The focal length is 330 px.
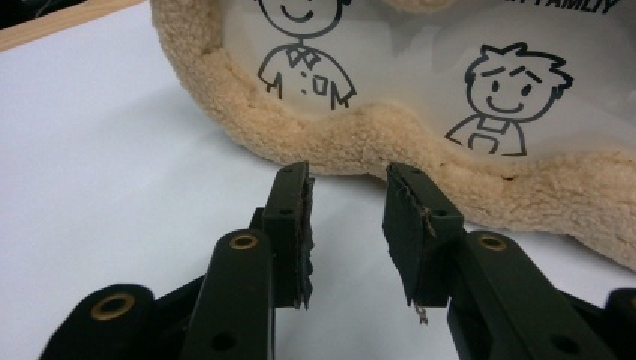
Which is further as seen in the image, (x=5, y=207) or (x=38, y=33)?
(x=38, y=33)

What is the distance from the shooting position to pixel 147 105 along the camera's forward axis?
212mm

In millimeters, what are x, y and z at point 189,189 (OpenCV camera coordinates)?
(-68, 5, 173)

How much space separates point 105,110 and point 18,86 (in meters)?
0.079

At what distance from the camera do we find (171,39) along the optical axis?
0.134m

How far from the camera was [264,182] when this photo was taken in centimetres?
17.4

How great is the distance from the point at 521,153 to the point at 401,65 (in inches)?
2.43

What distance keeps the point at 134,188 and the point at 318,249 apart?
106mm

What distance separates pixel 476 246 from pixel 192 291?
0.059 meters

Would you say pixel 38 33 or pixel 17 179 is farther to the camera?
pixel 38 33

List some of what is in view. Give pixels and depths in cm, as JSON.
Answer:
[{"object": "fleece pouch", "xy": [360, 143], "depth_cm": 14.2}]

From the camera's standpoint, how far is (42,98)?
0.221 metres

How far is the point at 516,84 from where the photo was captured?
0.392ft

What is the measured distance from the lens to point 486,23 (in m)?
0.110

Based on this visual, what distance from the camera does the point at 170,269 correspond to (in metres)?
0.148

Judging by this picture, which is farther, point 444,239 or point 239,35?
point 239,35

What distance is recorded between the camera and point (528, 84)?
4.66 inches

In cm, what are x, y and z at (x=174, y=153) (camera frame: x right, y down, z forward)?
(-8.3, -1.5, 18.8)
